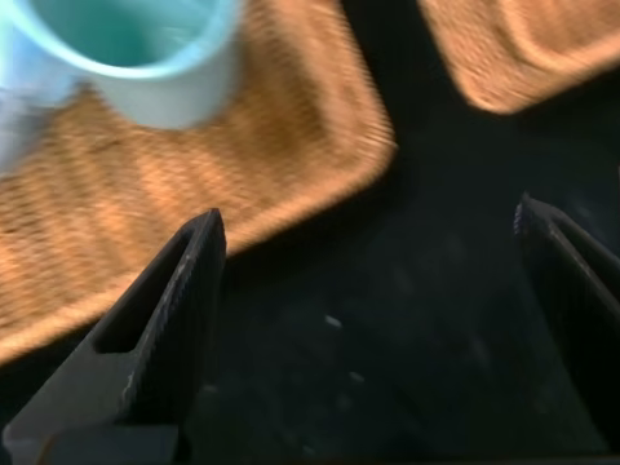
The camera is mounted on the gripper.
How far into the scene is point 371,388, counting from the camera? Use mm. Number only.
254
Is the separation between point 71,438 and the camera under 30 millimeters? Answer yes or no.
No.
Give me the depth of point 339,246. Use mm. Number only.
257
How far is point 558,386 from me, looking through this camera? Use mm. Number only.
263
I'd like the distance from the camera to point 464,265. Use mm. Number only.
264
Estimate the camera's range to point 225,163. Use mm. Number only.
248
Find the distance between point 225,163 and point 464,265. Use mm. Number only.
162
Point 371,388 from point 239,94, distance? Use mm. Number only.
194
